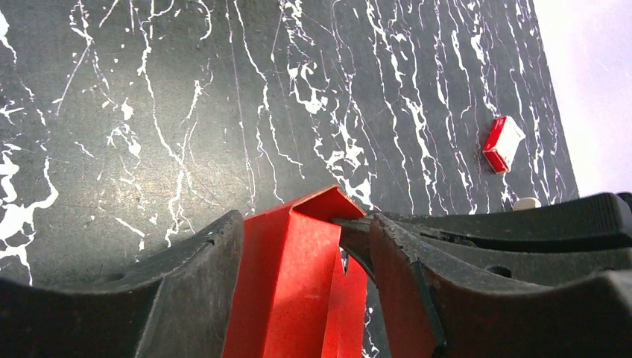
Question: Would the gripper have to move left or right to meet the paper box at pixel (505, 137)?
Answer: right

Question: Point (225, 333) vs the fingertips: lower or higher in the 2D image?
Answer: lower

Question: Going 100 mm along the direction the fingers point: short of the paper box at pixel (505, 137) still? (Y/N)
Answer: Y

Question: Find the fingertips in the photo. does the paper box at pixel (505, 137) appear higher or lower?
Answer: higher

